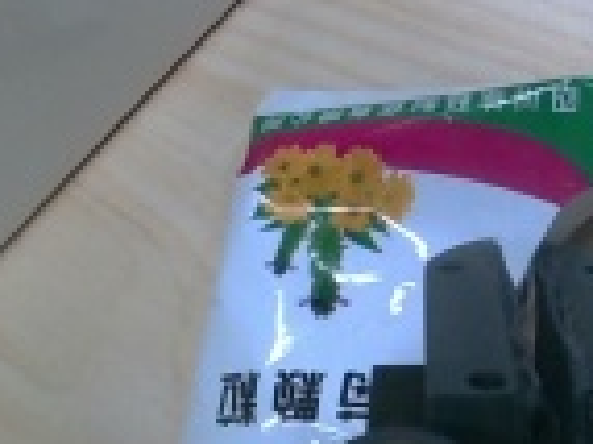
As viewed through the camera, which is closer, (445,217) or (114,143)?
(445,217)

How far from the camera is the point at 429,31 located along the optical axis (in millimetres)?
158

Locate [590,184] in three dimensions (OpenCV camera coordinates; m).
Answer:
(0.034, -0.004, 0.102)

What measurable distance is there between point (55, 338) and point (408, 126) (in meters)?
0.07

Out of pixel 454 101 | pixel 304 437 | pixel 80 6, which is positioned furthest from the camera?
pixel 80 6

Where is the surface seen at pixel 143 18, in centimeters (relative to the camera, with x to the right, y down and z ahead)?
(-2.6, -3.5, 16.3)

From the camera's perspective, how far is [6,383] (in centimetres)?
14.6

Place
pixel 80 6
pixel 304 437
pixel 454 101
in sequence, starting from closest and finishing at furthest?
pixel 304 437 < pixel 454 101 < pixel 80 6

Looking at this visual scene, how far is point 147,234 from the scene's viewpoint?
0.503 ft

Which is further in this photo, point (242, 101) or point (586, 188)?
point (242, 101)

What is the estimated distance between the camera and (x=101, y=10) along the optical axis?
15.7 centimetres

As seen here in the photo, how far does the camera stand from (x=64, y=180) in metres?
0.16

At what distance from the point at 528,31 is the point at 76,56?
0.246ft

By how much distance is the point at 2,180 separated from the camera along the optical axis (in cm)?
15.6

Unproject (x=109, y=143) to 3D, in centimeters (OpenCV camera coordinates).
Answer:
(-3.2, -1.4, 16.8)

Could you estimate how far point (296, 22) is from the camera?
170 millimetres

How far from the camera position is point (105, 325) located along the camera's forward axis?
0.14 meters

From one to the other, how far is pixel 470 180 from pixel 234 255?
0.108 ft

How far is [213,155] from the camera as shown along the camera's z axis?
15.8cm

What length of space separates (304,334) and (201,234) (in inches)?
1.83

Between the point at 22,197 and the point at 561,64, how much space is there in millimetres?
92

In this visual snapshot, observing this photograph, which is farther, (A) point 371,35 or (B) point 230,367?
(A) point 371,35

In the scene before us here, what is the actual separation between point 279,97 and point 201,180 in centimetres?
1.9
